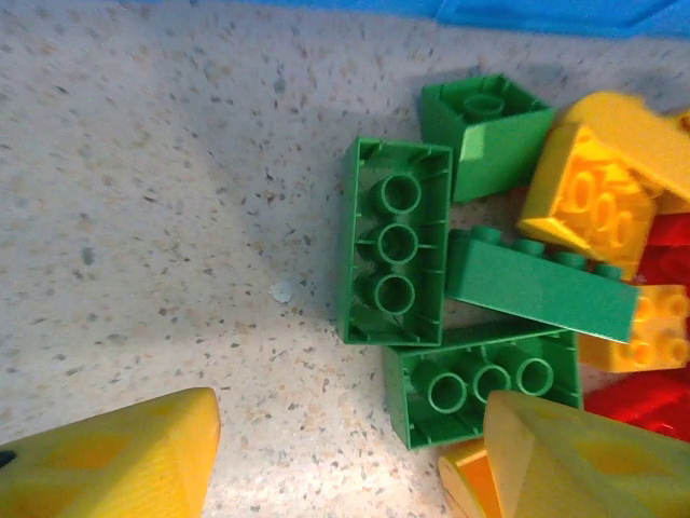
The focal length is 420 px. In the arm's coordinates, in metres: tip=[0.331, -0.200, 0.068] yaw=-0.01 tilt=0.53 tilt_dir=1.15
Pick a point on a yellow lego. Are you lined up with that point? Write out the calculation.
Yellow lego: at (588, 205)
Where the gripper would land: (315, 357)
Offset right in the picture: about 0.084 m
Offset up in the picture: about 0.052 m
Picture right, in the arm's axes = (cos(yaw), sin(yaw)) = (cos(-0.01), sin(-0.01)) = (1.000, -0.010)
Picture up, in the arm's axes = (-sin(yaw), cos(yaw)) = (0.010, 1.000)
Move = offset right * picture right + offset up * picture up = 0.084 * (1.000, -0.010) + 0.052 * (0.010, 1.000) = (0.085, 0.051) m
Goal = tip + move = (0.331, -0.200) + (0.085, 0.051) = (0.416, -0.149) m
Length of the move = sqrt(0.085^2 + 0.051^2) = 0.099 m
Lined up (within 0.02 m)? 0.099 >= 0.02, so no
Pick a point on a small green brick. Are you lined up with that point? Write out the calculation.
Small green brick: at (515, 281)
Where the gripper would land: (315, 357)
Offset right in the picture: about 0.058 m
Offset up in the picture: about 0.028 m
Picture right, in the arm's axes = (cos(yaw), sin(yaw)) = (cos(-0.01), sin(-0.01)) = (1.000, -0.010)
Picture up, in the arm's axes = (-sin(yaw), cos(yaw)) = (0.010, 1.000)
Move = offset right * picture right + offset up * picture up = 0.058 * (1.000, -0.010) + 0.028 * (0.010, 1.000) = (0.058, 0.027) m
Goal = tip + move = (0.331, -0.200) + (0.058, 0.027) = (0.389, -0.173) m
Length of the move = sqrt(0.058^2 + 0.027^2) = 0.064 m
Lined up (within 0.02 m)? 0.064 >= 0.02, so no
